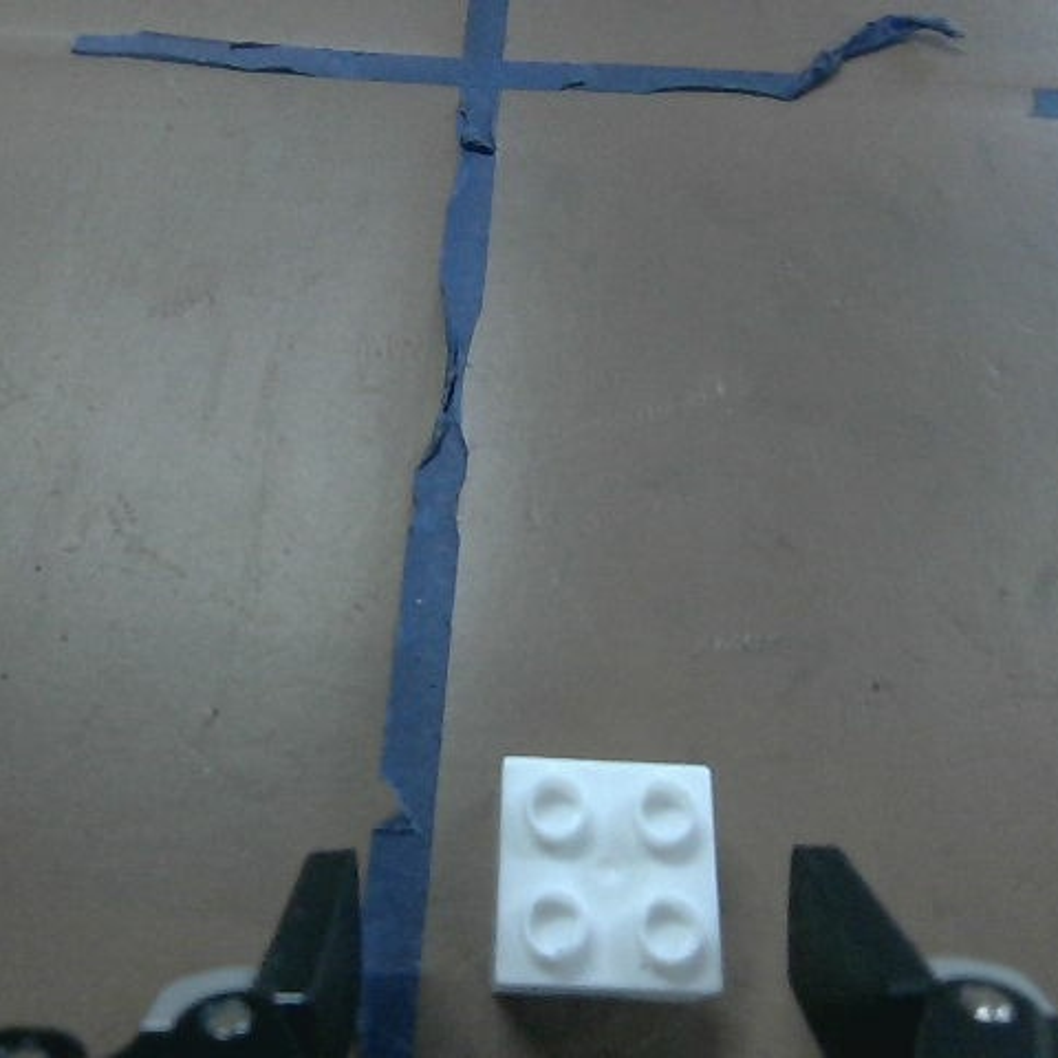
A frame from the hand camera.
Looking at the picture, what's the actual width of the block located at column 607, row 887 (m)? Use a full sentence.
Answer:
Edge to edge, the block located at column 607, row 887 spans 0.031 metres.
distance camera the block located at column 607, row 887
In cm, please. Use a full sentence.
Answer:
Relative to the camera, the block located at column 607, row 887 sits at a depth of 14.5 centimetres.
